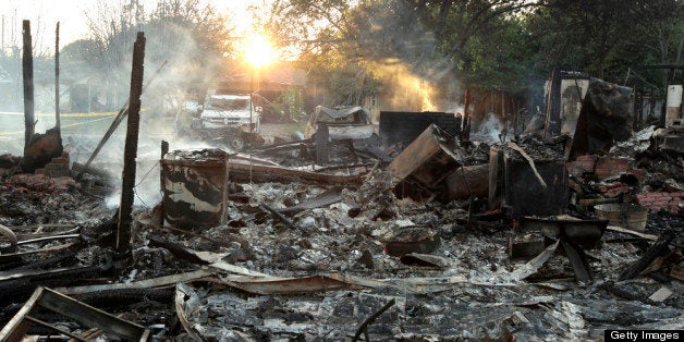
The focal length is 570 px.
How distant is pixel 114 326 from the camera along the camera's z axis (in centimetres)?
384

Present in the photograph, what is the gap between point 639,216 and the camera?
8.23m

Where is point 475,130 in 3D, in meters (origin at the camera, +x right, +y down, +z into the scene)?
(7.66, -2.35, 32.53)

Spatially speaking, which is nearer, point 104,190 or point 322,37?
point 104,190

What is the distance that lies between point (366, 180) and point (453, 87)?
1019 inches

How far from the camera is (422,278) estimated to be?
616cm

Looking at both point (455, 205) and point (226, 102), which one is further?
point (226, 102)

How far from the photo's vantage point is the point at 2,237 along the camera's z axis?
7.32 m

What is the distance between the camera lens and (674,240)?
25.2 ft

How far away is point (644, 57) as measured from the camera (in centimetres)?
3072

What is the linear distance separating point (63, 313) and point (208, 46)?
33.3 m

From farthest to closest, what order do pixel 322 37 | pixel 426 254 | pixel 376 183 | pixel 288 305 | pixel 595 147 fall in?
pixel 322 37 → pixel 595 147 → pixel 376 183 → pixel 426 254 → pixel 288 305

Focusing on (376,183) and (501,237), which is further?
(376,183)

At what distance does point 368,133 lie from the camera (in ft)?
54.5

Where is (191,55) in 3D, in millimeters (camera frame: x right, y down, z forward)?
(-8836, -6794, 33188)

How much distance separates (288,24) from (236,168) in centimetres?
1048

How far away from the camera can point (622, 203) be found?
9359 mm

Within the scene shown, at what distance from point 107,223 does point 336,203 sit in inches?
158

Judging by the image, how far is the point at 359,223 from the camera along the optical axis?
28.3ft

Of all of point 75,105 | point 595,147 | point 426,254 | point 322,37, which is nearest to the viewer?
point 426,254

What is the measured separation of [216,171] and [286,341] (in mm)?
3881

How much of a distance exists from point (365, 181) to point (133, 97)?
16.1 feet

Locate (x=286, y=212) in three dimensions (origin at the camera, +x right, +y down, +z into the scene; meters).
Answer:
(-0.90, 0.68, 9.23)
